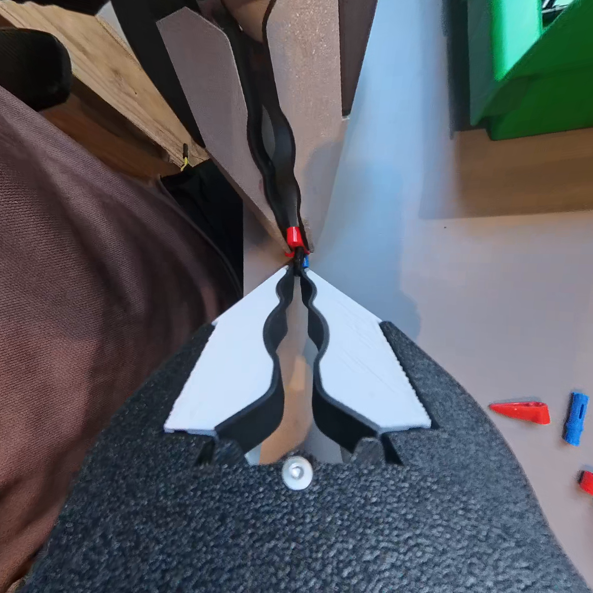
[request] Can you see whether point (440, 52) or point (210, 281) is farther from the camera?
[reply] point (210, 281)
[request] Say the depth of point (360, 3). Answer in centimeters.
[reply] 8.7
[request] Can you tell how far point (430, 112) is from the camera? Answer in centimeters.
[reply] 15.3
[request] How far back from the lens is point (10, 561)? Answer in centimeters.
[reply] 15.0
